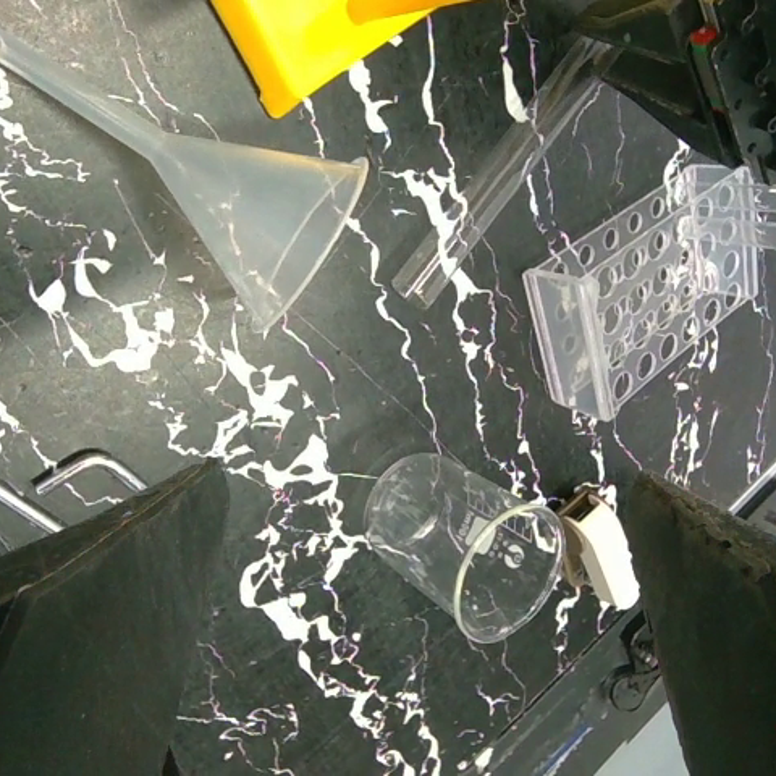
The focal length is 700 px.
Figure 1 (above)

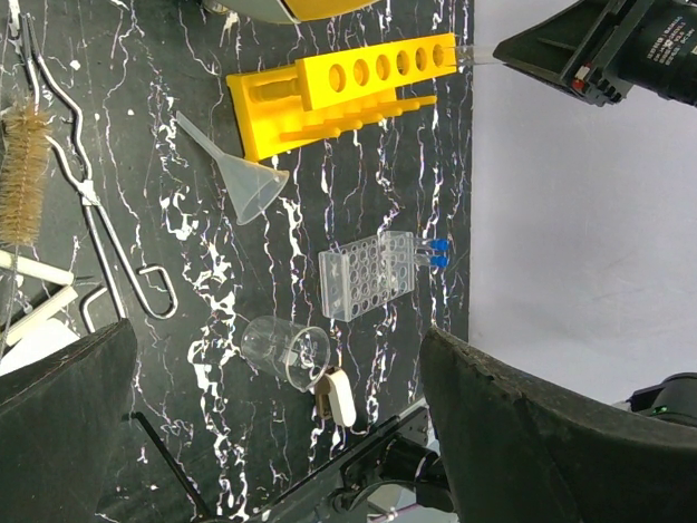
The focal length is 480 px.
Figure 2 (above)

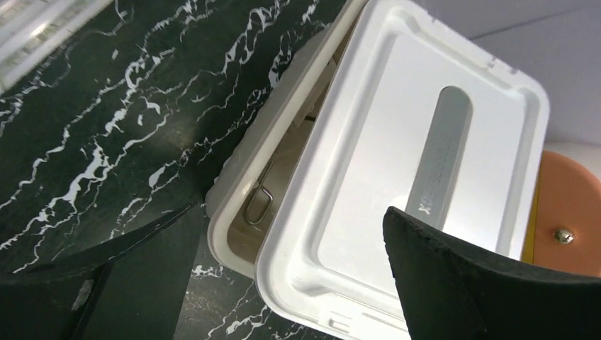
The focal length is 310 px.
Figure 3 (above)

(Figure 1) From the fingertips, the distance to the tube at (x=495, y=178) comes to 188mm.
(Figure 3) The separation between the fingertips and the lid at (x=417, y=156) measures 149mm.
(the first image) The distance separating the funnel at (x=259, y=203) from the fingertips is 129mm.
